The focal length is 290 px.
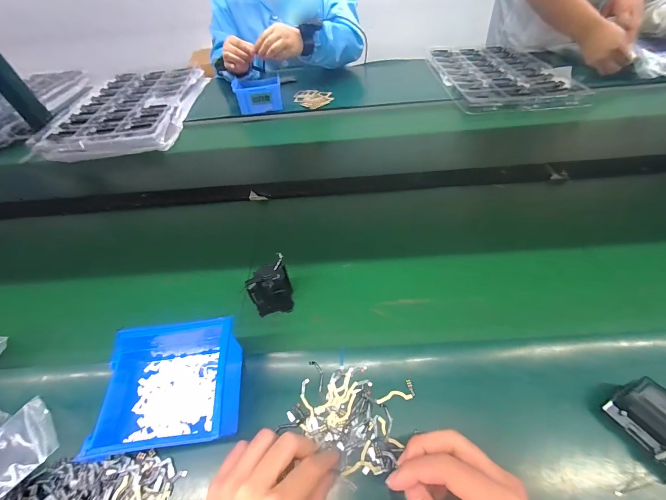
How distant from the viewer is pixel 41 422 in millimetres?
296

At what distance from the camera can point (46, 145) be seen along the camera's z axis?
0.69 m

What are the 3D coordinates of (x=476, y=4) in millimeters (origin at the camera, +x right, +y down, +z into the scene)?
(496, -848, 988)

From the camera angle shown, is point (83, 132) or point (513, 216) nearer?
point (513, 216)

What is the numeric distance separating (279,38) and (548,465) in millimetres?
936

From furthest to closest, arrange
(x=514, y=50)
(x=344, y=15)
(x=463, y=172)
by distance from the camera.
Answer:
(x=514, y=50)
(x=344, y=15)
(x=463, y=172)

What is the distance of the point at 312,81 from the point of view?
0.98 m

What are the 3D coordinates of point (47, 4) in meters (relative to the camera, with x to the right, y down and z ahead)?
(-0.986, -0.848, 0.990)

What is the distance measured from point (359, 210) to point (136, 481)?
491mm

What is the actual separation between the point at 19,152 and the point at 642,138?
219.2 cm

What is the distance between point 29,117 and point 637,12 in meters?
1.64

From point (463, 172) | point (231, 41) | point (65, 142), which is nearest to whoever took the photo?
point (463, 172)

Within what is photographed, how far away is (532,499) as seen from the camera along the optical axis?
0.899ft

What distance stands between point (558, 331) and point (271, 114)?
2.526 ft

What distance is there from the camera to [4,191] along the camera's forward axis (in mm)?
828

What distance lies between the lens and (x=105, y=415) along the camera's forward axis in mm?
282

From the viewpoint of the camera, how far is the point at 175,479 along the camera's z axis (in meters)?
0.28

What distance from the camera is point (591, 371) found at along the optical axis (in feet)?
1.02

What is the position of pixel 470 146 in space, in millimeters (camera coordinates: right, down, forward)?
(488, -367, 1019)

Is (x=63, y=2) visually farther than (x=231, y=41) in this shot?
Yes

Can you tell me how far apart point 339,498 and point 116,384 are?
0.823 ft

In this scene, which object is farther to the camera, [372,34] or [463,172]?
[372,34]

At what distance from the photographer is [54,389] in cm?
34.0
